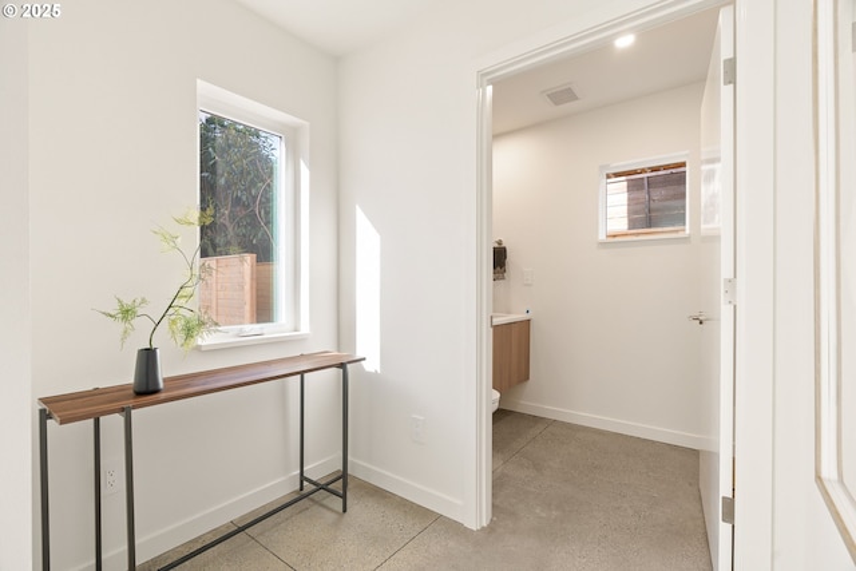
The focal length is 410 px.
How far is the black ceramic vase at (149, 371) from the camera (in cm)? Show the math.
Opposite edges: (144, 347), (149, 395)
Actual size ≈ 17.5 cm
Size in pixels = √((149 − 144)² + (395 − 347)²) = 48 px
Depth = focal length × actual size / size in pixels = 410 × 17.5 / 48 = 149.5 cm
